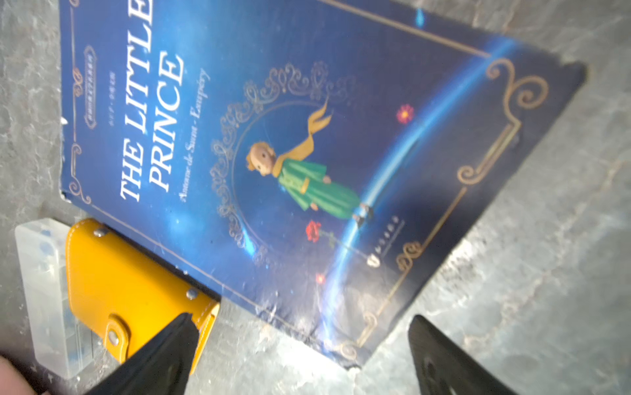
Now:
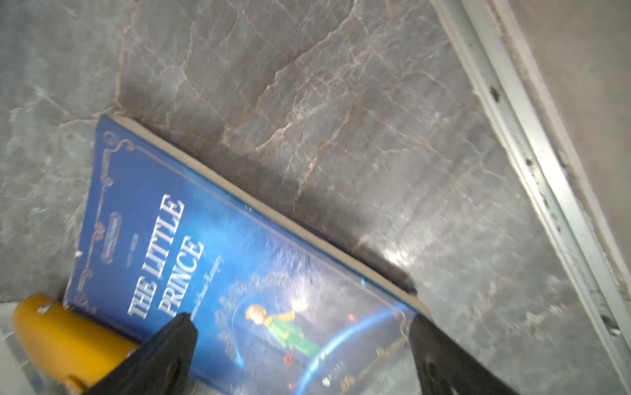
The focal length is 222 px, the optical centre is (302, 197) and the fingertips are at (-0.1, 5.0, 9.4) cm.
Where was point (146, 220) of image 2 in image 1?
[118, 43]
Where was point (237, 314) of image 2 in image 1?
[236, 166]
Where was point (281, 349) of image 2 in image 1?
[301, 215]
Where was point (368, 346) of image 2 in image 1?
[442, 169]
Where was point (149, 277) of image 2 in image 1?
[134, 137]
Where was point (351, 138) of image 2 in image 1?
out of view
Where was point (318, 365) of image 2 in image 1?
[357, 230]
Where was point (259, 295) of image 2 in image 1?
[261, 122]
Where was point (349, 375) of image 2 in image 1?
[411, 243]
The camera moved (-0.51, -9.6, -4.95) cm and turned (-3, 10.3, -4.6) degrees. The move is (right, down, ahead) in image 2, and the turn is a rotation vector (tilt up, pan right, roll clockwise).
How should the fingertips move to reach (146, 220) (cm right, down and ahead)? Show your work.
Same point in image 1: (118, 43)
Lens distortion: small
Without the rotation = (118, 43) rotated by (3, -10.3, 4.6) degrees = (44, -28)
Disparity in y = -28 - 220 = -248 px
Pixels from centre = -28 - 197 = -225 px
Depth = (focal length * move down - pixels from centre * move ahead) / disparity = (222 * (-9.6) - (-225) * (-4.95)) / (-248) = (-2131.2 - 1113.75) / (-248) = -3244.95 / (-248) = 13.1 cm
Right of the camera: about -9.2 cm
Down from the camera: about 1.2 cm
Offset = (right, down, depth) - fingertips = (-9.2, 1.2, 13.1) - (-0.1, 5.0, 9.4) = (-9.1, -3.8, 3.7) cm
Is that point where the fingertips would close? no
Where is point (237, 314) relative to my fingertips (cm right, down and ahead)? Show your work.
Same point in image 1: (236, 166)
Lens distortion: small
Without the rotation = (236, 166) rotated by (3, -10.3, 4.6) degrees = (192, 144)
Disparity in y = 144 - 314 = -170 px
Pixels from centre = 144 - 197 = -53 px
Depth = (focal length * move down - pixels from centre * move ahead) / disparity = (222 * (-9.6) - (-53) * (-4.95)) / (-170) = (-2131.2 - 262.35) / (-170) = -2393.55 / (-170) = 14.1 cm
Right of the camera: about -4.2 cm
Down from the camera: about 7.0 cm
Offset = (right, down, depth) - fingertips = (-4.2, 7.0, 14.1) - (-0.1, 5.0, 9.4) = (-4.1, 2.0, 4.7) cm
Is that point where the fingertips would close? no
